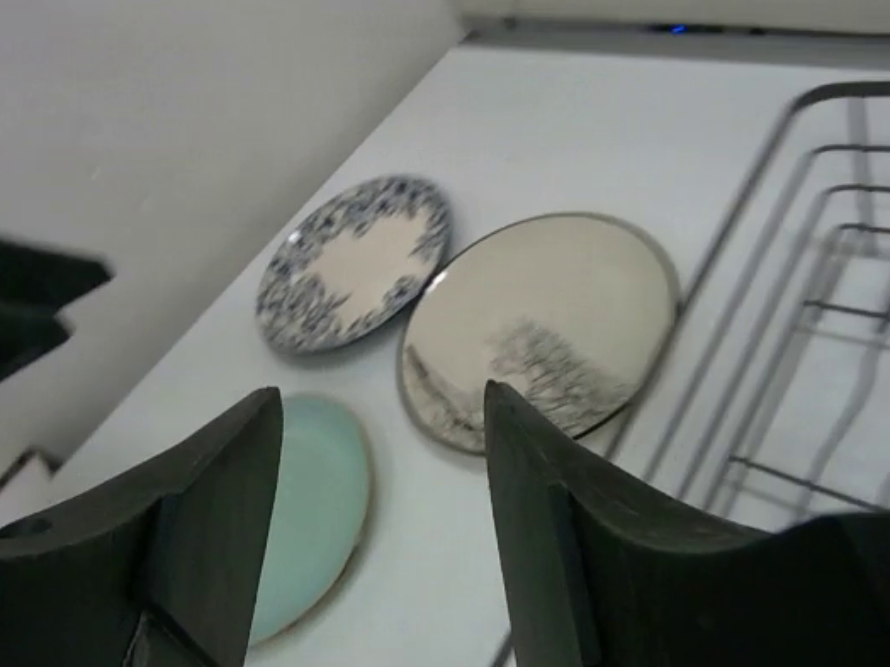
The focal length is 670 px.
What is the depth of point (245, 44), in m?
0.724
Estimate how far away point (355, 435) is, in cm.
50.3
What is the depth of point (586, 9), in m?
0.712
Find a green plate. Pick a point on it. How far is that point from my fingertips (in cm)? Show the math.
Where the fingertips would meet: at (382, 400), depth ≈ 14.9 cm
Green plate: at (325, 474), depth ≈ 50.3 cm
Ahead = object depth − fingertip depth = 50.3 − 14.9 = 35.4 cm
Right of the fingertips ≈ -5.5 cm
Down from the fingertips ≈ 10.1 cm
Distance = √(ahead² + right² + down²) = √(35.4² + (-5.5)² + 10.1²) = 37.2 cm
